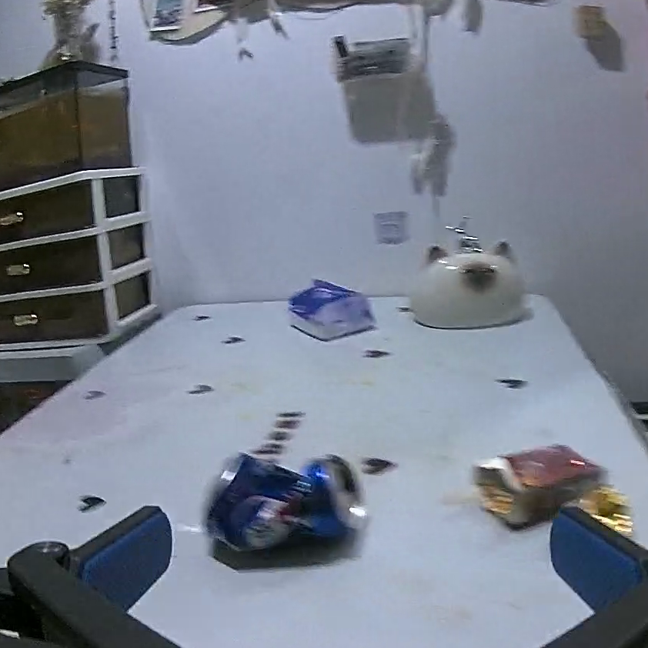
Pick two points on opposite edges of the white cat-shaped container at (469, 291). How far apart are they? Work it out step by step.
True size ~ 15.4 cm
Edge pixels: (416, 277), (518, 269)
Apparent size = sqrt((518 - 416)**2 + (277 - 269)**2) = 102 px
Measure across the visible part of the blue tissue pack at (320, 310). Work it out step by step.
True size ~ 12.4 cm
Edge pixels: (290, 314), (370, 304)
Apparent size = sqrt((370 - 290)**2 + (314 - 304)**2) = 81 px
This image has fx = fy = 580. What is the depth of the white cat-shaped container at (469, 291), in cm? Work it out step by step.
Distance from the camera = focal length * true size / apparent size = 580 * 15.4 / 102 = 87.6 cm
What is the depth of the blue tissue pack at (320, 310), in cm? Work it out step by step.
Distance from the camera = focal length * true size / apparent size = 580 * 12.4 / 81 = 88.8 cm
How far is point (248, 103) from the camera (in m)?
0.942
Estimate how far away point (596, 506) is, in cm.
36.5
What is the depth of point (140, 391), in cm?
68.9
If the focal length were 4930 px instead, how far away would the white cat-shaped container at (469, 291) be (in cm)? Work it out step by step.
Distance from the camera = focal length * true size / apparent size = 4930 * 15.4 / 102 = 744.3 cm
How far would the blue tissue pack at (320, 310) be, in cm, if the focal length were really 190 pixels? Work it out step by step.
Distance from the camera = focal length * true size / apparent size = 190 * 12.4 / 81 = 29.1 cm
